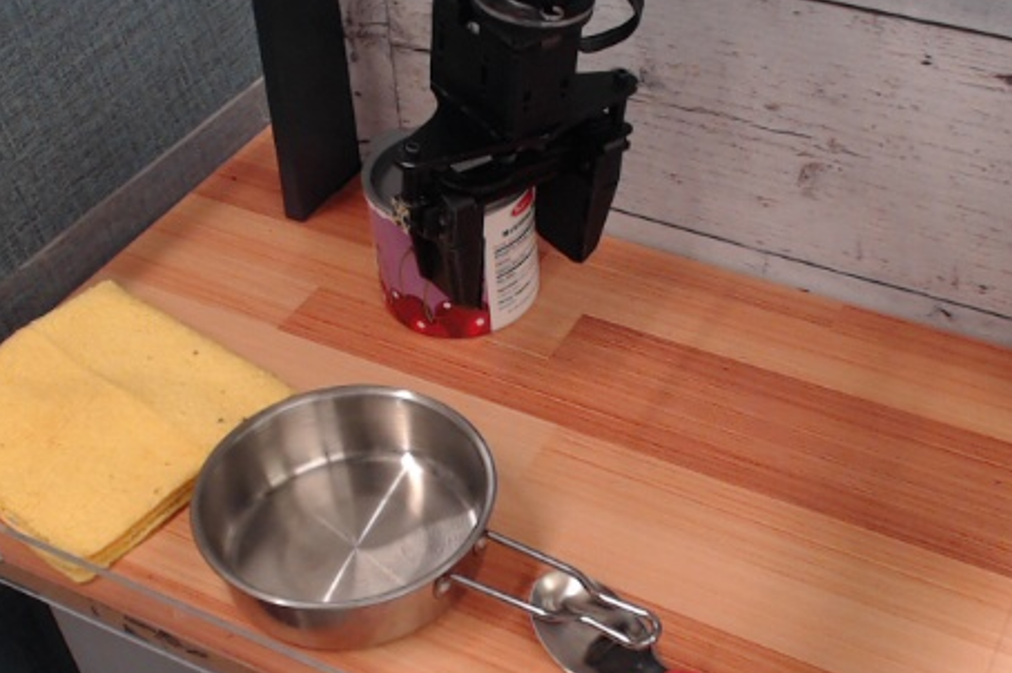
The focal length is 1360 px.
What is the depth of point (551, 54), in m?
0.434
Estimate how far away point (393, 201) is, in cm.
44.6
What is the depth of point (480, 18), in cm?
43.1
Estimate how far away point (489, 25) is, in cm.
42.8
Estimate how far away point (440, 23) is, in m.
0.449
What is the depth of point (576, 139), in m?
0.486
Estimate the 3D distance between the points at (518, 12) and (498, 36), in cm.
1.4
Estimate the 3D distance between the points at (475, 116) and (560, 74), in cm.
3.2
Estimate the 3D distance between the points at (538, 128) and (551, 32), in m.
0.041
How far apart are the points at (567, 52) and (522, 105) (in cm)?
2.2
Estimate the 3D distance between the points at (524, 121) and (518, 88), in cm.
1.4
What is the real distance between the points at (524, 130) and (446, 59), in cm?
3.7
